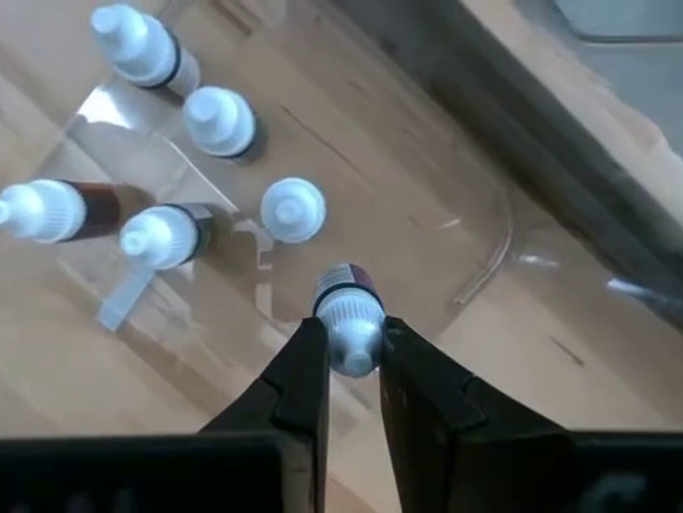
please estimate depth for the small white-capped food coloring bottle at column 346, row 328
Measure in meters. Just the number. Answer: 0.101
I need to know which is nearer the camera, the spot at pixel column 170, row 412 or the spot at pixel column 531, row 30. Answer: spot at pixel column 531, row 30
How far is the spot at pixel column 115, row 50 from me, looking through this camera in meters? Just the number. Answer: 0.107
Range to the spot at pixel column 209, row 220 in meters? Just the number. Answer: 0.153
